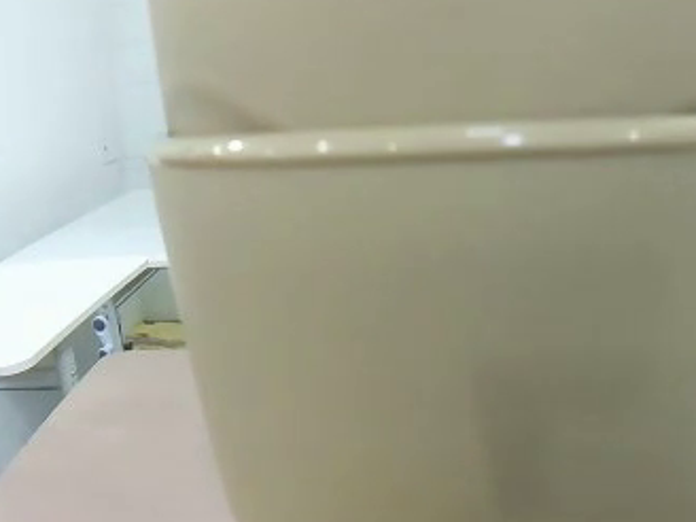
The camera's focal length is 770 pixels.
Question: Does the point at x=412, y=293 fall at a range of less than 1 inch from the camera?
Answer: Nope

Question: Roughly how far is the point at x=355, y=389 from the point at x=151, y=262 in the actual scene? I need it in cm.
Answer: 156.4

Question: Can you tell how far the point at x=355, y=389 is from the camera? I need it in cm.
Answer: 7.0

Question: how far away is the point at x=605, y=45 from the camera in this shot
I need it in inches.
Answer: 2.4

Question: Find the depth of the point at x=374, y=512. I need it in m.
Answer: 0.073

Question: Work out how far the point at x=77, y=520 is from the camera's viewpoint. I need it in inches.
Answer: 24.6

